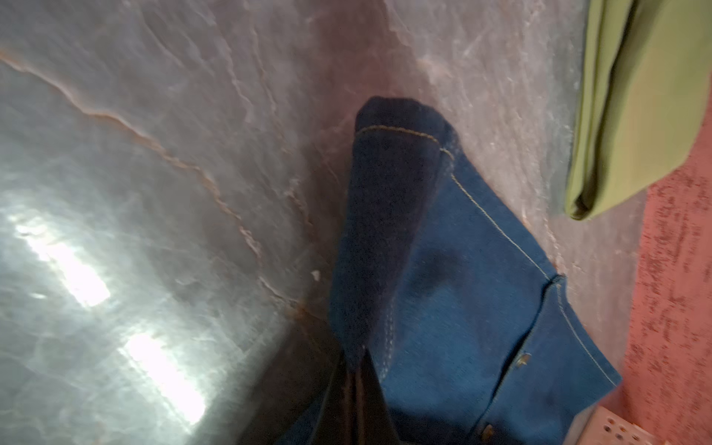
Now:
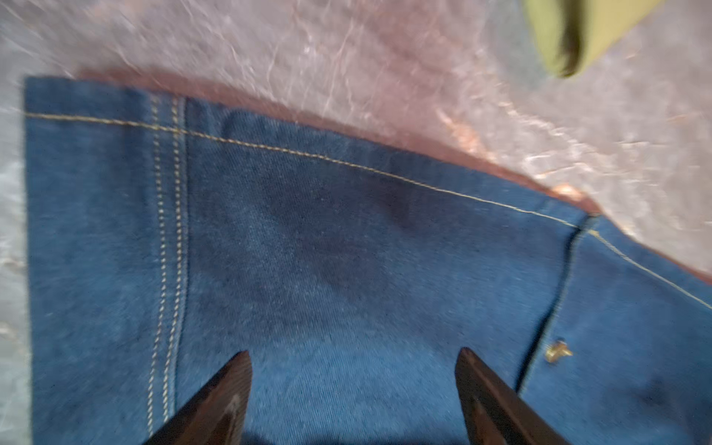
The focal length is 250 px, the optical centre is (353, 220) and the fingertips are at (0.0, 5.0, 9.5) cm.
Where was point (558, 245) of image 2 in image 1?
[540, 289]
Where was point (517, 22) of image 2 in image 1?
[563, 178]
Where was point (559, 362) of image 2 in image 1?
[519, 368]
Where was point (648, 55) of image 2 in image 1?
[593, 223]
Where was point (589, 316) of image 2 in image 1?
[539, 340]
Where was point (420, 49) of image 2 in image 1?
[529, 171]
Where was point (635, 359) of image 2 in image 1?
[546, 374]
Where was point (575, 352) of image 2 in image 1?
[527, 363]
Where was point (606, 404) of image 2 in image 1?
[531, 401]
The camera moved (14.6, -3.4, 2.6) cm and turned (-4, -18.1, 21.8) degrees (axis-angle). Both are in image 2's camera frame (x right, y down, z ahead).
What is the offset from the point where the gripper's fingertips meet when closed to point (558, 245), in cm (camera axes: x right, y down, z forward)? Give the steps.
In image 1: (540, 289)
Lens distortion: small
Corrected for the turn = (540, 289) rotated by (4, 18.1, -21.8) degrees = (721, 173)
Shift in x = 721 − 558 = 163 px
Pixels from centre = 721 − 353 = 368 px
Depth = (focal length × move right − pixels from centre × move ahead) / shift = (250 × 14.6 − 368 × 2.6) / 163 = (3650 − 956.8) / 163 = 2693.2 / 163 = 16.5 cm
Right of the camera ≈ 13.6 cm
Down from the camera ≈ 1.5 cm
Offset = (right, down, depth) − fingertips = (13.6, 1.5, 16.5) − (0.0, 5.0, 9.5) = (13.6, -3.5, 7.0) cm
Between the fingers? no
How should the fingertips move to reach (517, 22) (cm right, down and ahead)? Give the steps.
In image 1: (563, 178)
Lens distortion: small
Corrected for the turn = (563, 178) rotated by (4, 18.1, -21.8) degrees = (707, 8)
Shift in x = 707 − 517 = 190 px
Pixels from centre = 707 − 353 = 354 px
Depth = (focal length × move right − pixels from centre × move ahead) / shift = (250 × 14.6 − 354 × 2.6) / 190 = (3650 − 920.4) / 190 = 2729.6 / 190 = 14.4 cm
Right of the camera ≈ 9.5 cm
Down from the camera ≈ -10.7 cm
Offset = (right, down, depth) − fingertips = (9.5, -10.7, 14.4) − (0.0, 5.0, 9.5) = (9.5, -15.7, 4.9) cm
Between the fingers? no
